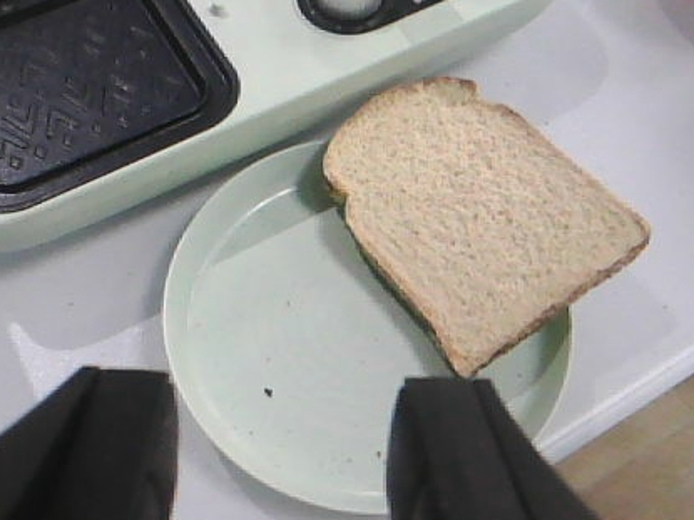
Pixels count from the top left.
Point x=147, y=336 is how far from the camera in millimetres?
381 mm
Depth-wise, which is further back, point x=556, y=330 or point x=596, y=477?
Point x=596, y=477
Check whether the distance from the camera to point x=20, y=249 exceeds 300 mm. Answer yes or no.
Yes
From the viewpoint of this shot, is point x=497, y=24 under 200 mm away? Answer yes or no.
No
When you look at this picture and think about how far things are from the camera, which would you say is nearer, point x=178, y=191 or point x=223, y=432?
Point x=223, y=432
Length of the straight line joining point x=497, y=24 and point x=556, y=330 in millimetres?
162 mm
